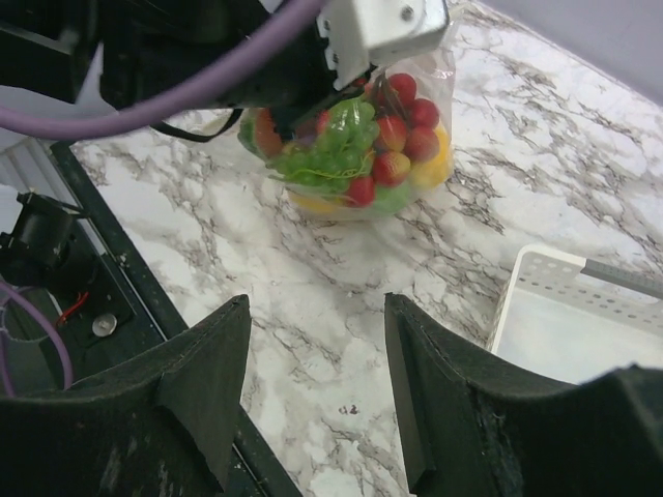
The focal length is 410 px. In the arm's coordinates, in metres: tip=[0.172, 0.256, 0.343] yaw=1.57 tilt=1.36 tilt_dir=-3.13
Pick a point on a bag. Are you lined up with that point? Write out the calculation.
Bag: pixel (371, 154)
Going straight down, the gripper lands at: (350, 411)
Error right in the image: about 0.032 m
Error up in the image: about 0.214 m
Image right, in the arm's axes = (cos(yaw), sin(yaw)) = (cos(1.57), sin(1.57)) = (0.001, 1.000)
Image up, in the arm's axes = (-sin(yaw), cos(yaw)) = (-1.000, 0.001)
Move = error right * image right + error up * image up = 0.032 * (0.001, 1.000) + 0.214 * (-1.000, 0.001) = (-0.214, 0.032) m
Goal = tip + move = (0.172, 0.256) + (-0.214, 0.032) = (-0.042, 0.288) m
Length of the move = sqrt((-0.214)^2 + 0.032^2) = 0.216 m
Lined up (within 0.02 m)? 0.216 >= 0.02, so no
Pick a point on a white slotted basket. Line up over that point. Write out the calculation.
White slotted basket: pixel (576, 318)
Going straight down, the gripper lands at: (350, 411)
Error right in the image: about 0.262 m
Error up in the image: about 0.092 m
Image right, in the arm's axes = (cos(yaw), sin(yaw)) = (cos(1.57), sin(1.57)) = (0.001, 1.000)
Image up, in the arm's axes = (-sin(yaw), cos(yaw)) = (-1.000, 0.001)
Move = error right * image right + error up * image up = 0.262 * (0.001, 1.000) + 0.092 * (-1.000, 0.001) = (-0.092, 0.262) m
Goal = tip + move = (0.172, 0.256) + (-0.092, 0.262) = (0.080, 0.518) m
Length of the move = sqrt((-0.092)^2 + 0.262^2) = 0.278 m
Lined up before moving (within 0.02 m)? 0.278 >= 0.02, so no
